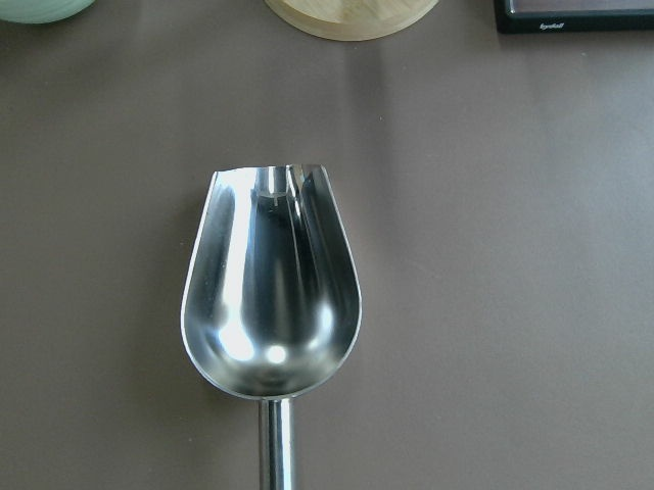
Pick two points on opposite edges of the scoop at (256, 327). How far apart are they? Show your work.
Physical size: about 9.3 cm
Endpoints: (182, 327), (358, 327)
Size in the image = 358 - 182 = 176 px
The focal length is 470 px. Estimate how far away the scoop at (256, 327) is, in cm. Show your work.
Distance = focal length * physical size / size in the image = 470 * 9.3 / 176 = 24.8 cm
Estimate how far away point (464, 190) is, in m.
0.304
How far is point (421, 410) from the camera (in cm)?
27.7
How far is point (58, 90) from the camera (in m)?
0.326
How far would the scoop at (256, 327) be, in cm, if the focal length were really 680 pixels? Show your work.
Distance = focal length * physical size / size in the image = 680 * 9.3 / 176 = 35.9 cm
